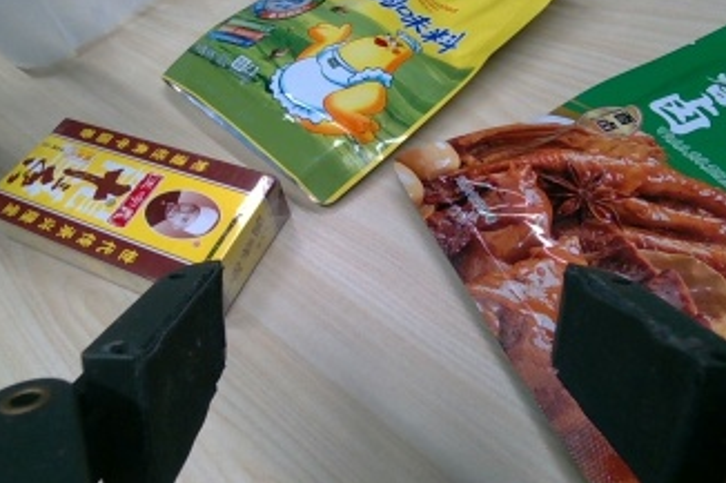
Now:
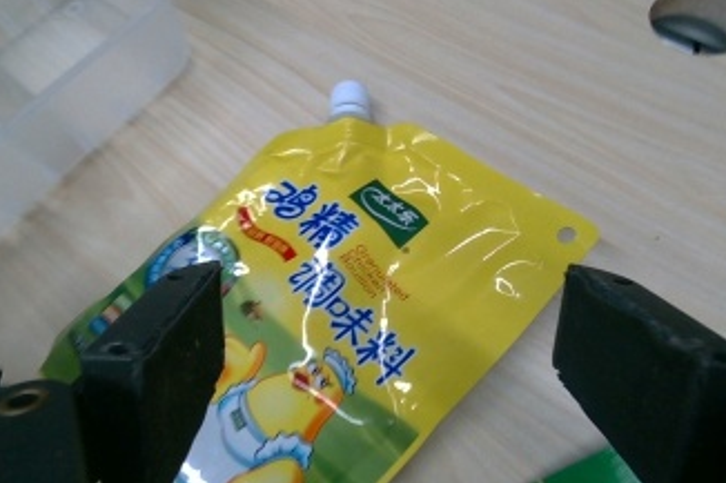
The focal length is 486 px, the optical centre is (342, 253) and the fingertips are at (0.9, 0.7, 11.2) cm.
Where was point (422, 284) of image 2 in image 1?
[466, 5]
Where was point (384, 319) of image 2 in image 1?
[439, 22]
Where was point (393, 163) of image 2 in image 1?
out of view
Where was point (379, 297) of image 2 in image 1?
[434, 11]
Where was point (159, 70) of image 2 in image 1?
out of view
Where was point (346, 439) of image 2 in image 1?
[418, 75]
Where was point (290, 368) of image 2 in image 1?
[372, 36]
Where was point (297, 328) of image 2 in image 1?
[375, 16]
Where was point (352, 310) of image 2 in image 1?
[415, 15]
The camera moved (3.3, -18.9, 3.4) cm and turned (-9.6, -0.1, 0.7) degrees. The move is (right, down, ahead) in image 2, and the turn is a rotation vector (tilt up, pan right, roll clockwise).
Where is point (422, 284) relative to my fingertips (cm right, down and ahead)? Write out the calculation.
Same point in image 1: (466, 5)
Lens distortion: small
With the camera's turn undone = (466, 5) rotated by (9.6, 0.1, -0.7) degrees = (477, -110)
Parallax in y = -110 - 284 = -394 px
Pixels from centre = -110 - 253 = -363 px
Depth = (focal length × move down - pixels from centre × move ahead) / parallax = (486 × (-18.9) - (-363) × 3.4) / (-394) = (-9185.4 - (-1234.2)) / (-394) = -7951.2 / (-394) = 20.2 cm
Right of the camera = (x - centre x) × depth / focal length = (422 - 342) × 20.2 / 486 = 3.3 cm
Down from the camera = (y - centre y) × depth / focal length = (284 - 253) × 20.2 / 486 = 1.3 cm
Offset = (right, down, depth) - fingertips = (3.3, 1.3, 20.2) - (0.9, 0.7, 11.2) = (2.4, 0.6, 9.0) cm
If I closed now, would that point be between the fingertips? no
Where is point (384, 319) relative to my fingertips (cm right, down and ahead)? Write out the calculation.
Same point in image 1: (439, 22)
Lens distortion: small
With the camera's turn undone = (439, 22) rotated by (9.6, 0.1, -0.7) degrees = (446, -89)
Parallax in y = -89 - 319 = -408 px
Pixels from centre = -89 - 253 = -342 px
Depth = (focal length × move down - pixels from centre × move ahead) / parallax = (486 × (-18.9) - (-342) × 3.4) / (-408) = (-9185.4 - (-1162.8)) / (-408) = -8022.6 / (-408) = 19.7 cm
Right of the camera = (x - centre x) × depth / focal length = (384 - 342) × 19.7 / 486 = 1.7 cm
Down from the camera = (y - centre y) × depth / focal length = (319 - 253) × 19.7 / 486 = 2.7 cm
Offset = (right, down, depth) - fingertips = (1.7, 2.7, 19.7) - (0.9, 0.7, 11.2) = (0.8, 2.0, 8.5) cm
If I closed now, would that point be between the fingertips? no
